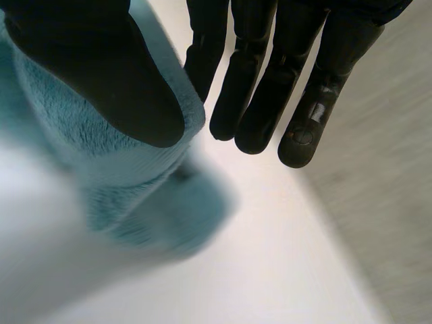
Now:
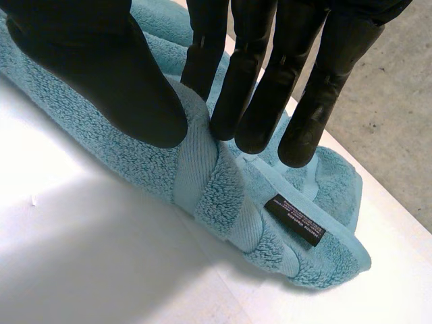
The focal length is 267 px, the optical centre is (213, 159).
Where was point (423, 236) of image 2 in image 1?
[355, 301]
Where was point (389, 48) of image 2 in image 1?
[366, 105]
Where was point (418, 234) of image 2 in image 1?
[351, 298]
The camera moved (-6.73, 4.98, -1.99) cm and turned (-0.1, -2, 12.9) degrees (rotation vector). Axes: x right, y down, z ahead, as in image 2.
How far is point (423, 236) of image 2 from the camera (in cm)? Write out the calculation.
Same point in image 1: (355, 301)
Lens distortion: small
With the camera's turn undone = (355, 301) rotated by (0.1, 2, -12.9) degrees = (396, 266)
Shift in y = 266 - 236 = 30 px
Pixels from centre = 266 - 159 = 107 px
Depth = (focal length * move down - pixels from centre * move ahead) / shift = (267 * 4.98 - 107 * (-1.99)) / 30 = (1329.66 - (-212.93)) / 30 = 1542.59 / 30 = 51.4 cm
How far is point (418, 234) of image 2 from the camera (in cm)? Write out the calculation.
Same point in image 1: (351, 298)
Lens distortion: small
With the camera's turn undone = (351, 298) rotated by (0.1, 2, -12.9) degrees = (391, 264)
Shift in y = 264 - 234 = 30 px
Pixels from centre = 264 - 159 = 105 px
Depth = (focal length * move down - pixels from centre * move ahead) / shift = (267 * 4.98 - 105 * (-1.99)) / 30 = (1329.66 - (-208.95)) / 30 = 1538.61 / 30 = 51.3 cm
